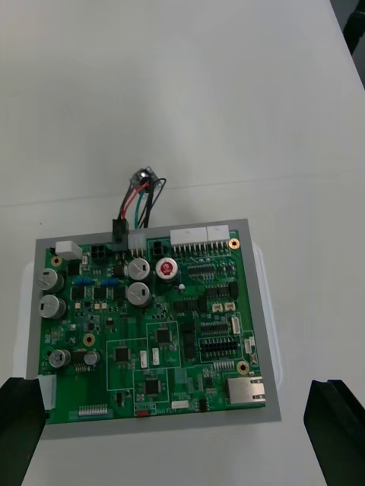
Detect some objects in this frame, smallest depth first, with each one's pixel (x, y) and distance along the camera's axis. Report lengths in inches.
1. gray rectangular tray: [271, 412], 8.6 in
2. green circuit board: [192, 348], 9.1 in

